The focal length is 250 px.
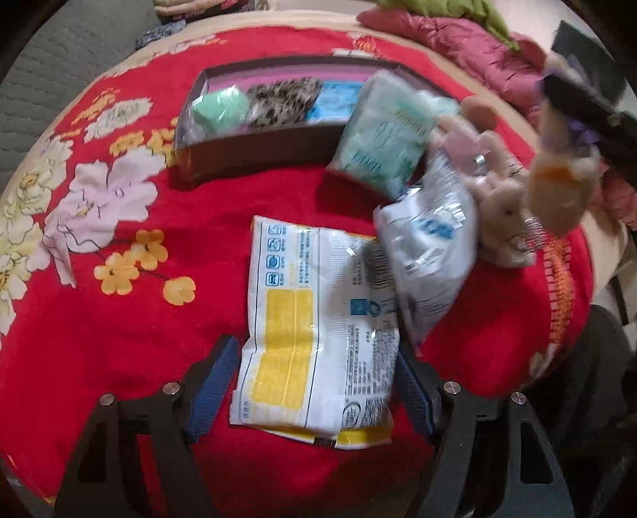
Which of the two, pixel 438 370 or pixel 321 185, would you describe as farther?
pixel 321 185

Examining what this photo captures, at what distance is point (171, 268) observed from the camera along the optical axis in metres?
0.118

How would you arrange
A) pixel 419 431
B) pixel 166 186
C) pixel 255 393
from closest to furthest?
1. pixel 419 431
2. pixel 255 393
3. pixel 166 186

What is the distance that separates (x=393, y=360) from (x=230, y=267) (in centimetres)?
9.4

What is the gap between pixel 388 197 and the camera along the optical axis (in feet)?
0.474

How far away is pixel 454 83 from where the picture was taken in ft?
1.126

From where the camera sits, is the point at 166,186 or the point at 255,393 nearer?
the point at 255,393

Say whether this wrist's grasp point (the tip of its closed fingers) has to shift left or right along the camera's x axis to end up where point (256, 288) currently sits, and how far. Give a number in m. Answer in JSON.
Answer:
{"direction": "left", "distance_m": 0.026}

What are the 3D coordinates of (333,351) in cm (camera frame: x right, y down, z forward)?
(0.8, 3.4, 10.3)

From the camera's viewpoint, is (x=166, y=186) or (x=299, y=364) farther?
(x=166, y=186)

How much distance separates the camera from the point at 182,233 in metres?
0.126

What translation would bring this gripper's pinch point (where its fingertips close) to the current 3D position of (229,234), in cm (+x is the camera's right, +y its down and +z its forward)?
(-4.8, -5.7, 0.3)

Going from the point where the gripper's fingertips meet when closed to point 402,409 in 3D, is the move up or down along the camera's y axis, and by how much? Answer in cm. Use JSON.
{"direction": "down", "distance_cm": 3.2}

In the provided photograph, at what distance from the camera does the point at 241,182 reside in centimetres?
15.0

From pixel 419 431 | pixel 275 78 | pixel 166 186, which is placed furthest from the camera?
pixel 275 78

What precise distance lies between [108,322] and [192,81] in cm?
34.1

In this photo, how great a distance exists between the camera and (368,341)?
0.342ft

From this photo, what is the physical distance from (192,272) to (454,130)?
0.636 feet

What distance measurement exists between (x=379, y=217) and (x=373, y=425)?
0.093 metres

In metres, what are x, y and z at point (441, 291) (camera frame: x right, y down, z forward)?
(0.053, 0.007, 0.094)

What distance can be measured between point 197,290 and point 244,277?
2.6cm

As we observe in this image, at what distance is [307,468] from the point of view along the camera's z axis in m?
0.088

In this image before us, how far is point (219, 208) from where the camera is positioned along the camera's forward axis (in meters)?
0.139

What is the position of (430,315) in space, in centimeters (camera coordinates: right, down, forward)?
(5.1, 1.9, 9.9)

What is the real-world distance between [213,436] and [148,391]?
0.127 feet

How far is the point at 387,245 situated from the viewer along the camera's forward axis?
0.097 m

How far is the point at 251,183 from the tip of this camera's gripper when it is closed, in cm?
10.4
